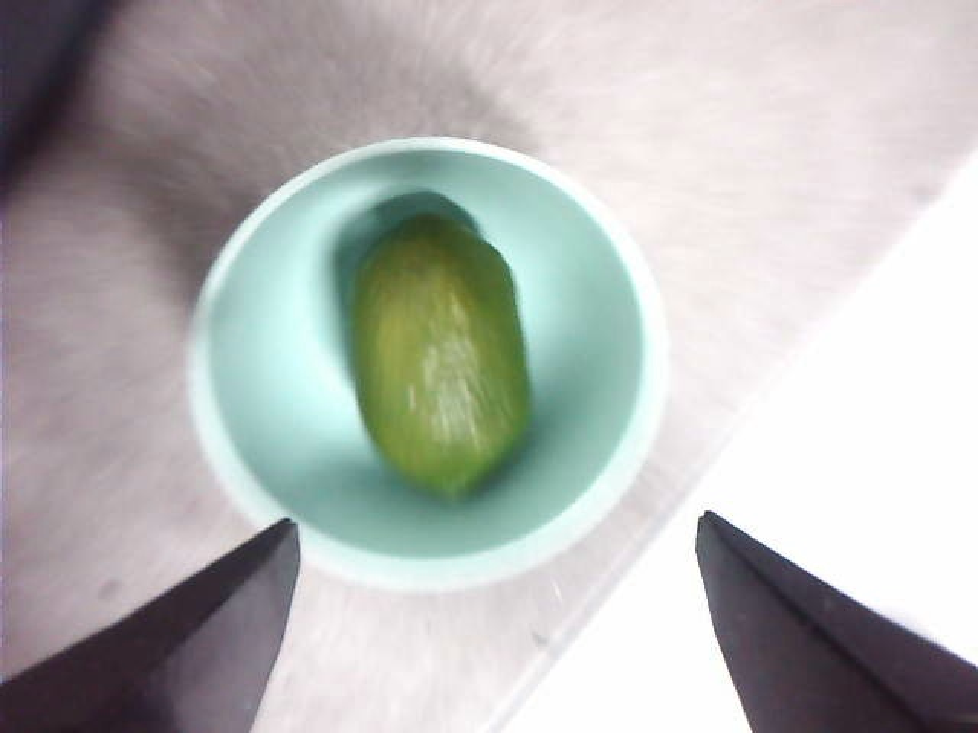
What advance is still needed to bring the fingertips level with the avocado located at (440,356) (mm)?
The avocado located at (440,356): 68 millimeters.
Tell me how much farther the gripper must advance to line up with the bowl located at (252,384). (in mm)
The bowl located at (252,384): 77 millimeters.
Does the hand's line of travel pass the avocado located at (440,356) at a distance of 50 millimeters or less? True or false?
true
Where does the bowl located at (252,384) sit, left or right, with respect to the gripper?
Left, that's it.
